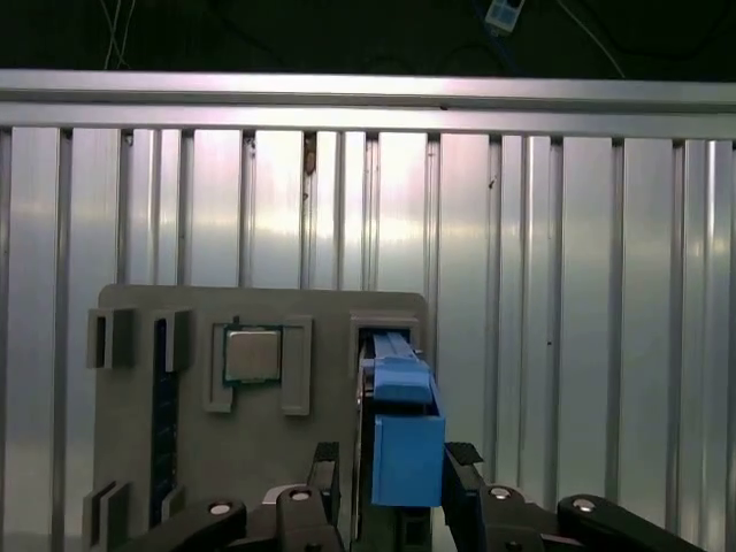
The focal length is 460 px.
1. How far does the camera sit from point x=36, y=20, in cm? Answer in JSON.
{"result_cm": 114}
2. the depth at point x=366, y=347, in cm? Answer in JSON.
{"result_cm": 23}
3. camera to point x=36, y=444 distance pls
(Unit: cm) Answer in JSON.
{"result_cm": 29}
